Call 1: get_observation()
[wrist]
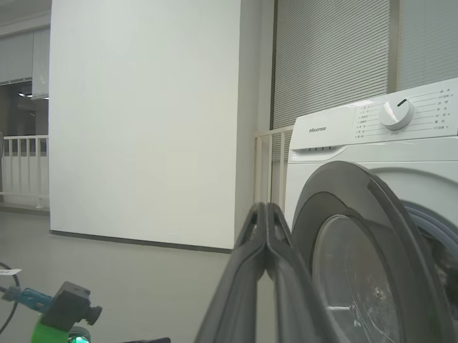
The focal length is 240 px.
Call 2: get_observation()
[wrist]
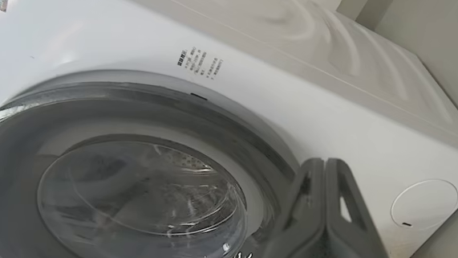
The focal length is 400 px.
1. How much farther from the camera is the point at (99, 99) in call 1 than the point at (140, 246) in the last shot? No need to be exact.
119 cm
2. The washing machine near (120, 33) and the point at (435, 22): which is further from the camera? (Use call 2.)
The point at (435, 22)
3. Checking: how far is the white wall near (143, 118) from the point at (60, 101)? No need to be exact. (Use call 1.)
75 cm
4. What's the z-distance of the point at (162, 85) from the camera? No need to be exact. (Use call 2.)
44 cm
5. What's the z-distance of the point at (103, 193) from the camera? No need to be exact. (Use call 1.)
188 cm
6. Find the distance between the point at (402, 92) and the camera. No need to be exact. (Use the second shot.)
54 cm
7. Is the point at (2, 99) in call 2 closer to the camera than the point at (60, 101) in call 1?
Yes
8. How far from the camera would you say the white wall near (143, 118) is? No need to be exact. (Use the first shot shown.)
178 cm
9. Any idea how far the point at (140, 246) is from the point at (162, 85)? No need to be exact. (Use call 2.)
34 cm
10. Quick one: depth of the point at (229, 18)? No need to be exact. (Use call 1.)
152 cm
